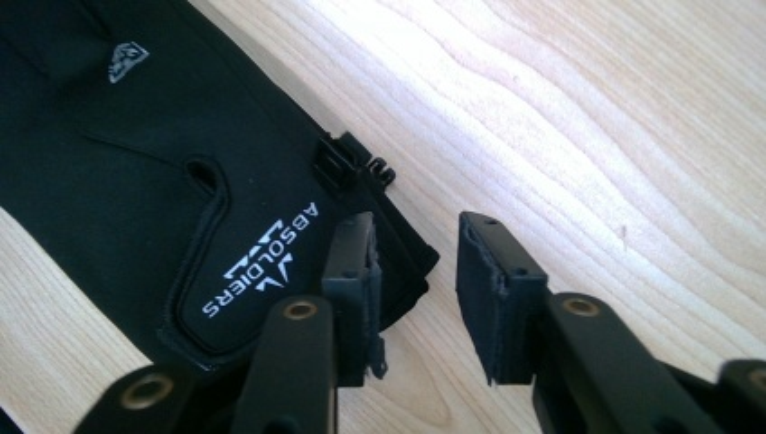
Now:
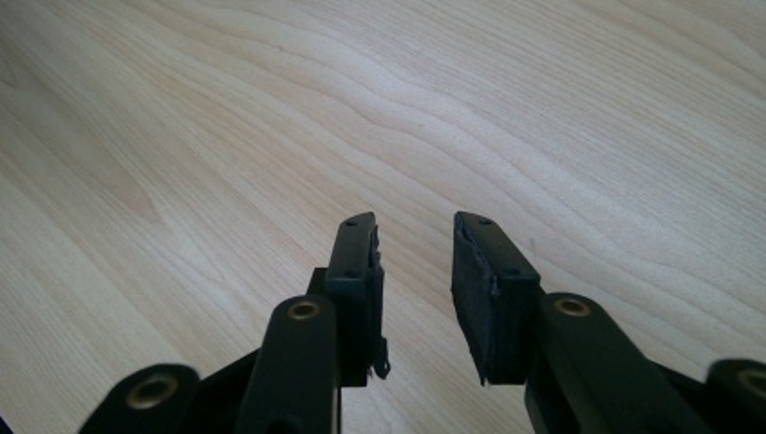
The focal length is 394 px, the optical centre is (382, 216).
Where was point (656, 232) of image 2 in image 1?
[754, 237]
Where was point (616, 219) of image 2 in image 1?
[715, 218]
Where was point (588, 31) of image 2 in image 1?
out of view
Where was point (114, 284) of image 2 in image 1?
hidden
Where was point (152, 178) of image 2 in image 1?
hidden
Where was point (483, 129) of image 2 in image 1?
[587, 94]
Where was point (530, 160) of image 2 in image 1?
[634, 138]
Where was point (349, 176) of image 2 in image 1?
[426, 124]
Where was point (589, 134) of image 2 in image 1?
[701, 120]
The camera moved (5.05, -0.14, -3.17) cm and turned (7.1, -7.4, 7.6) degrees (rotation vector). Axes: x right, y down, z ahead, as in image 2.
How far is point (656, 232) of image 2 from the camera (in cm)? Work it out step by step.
Match in image 1: (754, 237)
Lens distortion: small
With the camera's turn undone = (754, 237) rotated by (-7.1, 7.4, -7.6) degrees = (870, 232)
Disparity in x = 870 - 656 = 214 px
Pixels from centre = 870 - 382 = 488 px
Depth = (focal length * move right - pixels from centre * move ahead) / disparity = (394 * 5.05 - 488 * (-3.17)) / 214 = (1989.7 - (-1546.96)) / 214 = 3536.66 / 214 = 16.5 cm
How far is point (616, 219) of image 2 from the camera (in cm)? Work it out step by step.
Match in image 1: (715, 218)
Lens distortion: small
With the camera's turn undone = (715, 218) rotated by (-7.1, 7.4, -7.6) degrees = (814, 217)
Disparity in x = 814 - 616 = 198 px
Pixels from centre = 814 - 382 = 432 px
Depth = (focal length * move right - pixels from centre * move ahead) / disparity = (394 * 5.05 - 432 * (-3.17)) / 198 = (1989.7 - (-1369.44)) / 198 = 3359.14 / 198 = 17.0 cm
